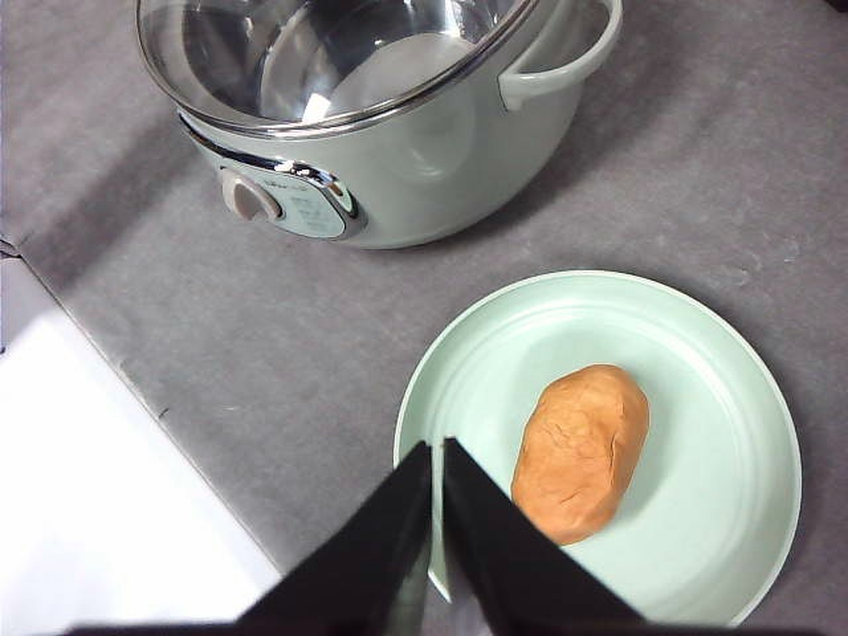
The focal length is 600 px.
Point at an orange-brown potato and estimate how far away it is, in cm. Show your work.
Location: (579, 449)
Edge pixels: (526, 426), (633, 476)
Size in the image = √((633 - 526)² + (476 - 426)²) = 118 px
Actual size ≈ 5.4 cm
Distance from the camera = focal length · actual size / size in the image = 600 · 5.4 / 118 = 27.5 cm
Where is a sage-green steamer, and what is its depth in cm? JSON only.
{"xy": [398, 145], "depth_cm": 28.8}
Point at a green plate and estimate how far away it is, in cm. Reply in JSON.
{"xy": [716, 357], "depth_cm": 31.6}
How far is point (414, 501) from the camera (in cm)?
9.7
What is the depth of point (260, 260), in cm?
42.9
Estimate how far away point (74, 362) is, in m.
0.437
